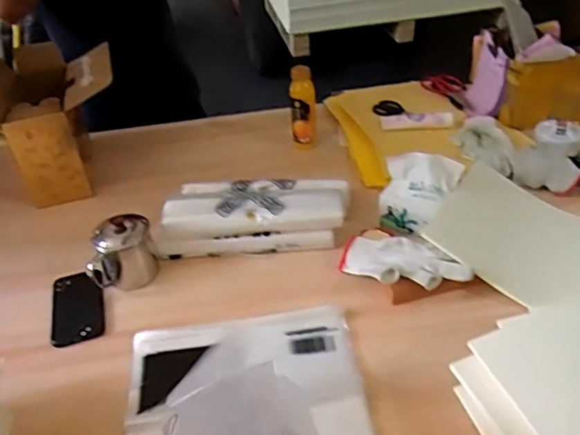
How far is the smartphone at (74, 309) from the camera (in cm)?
83.9
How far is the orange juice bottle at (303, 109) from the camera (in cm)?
114.6
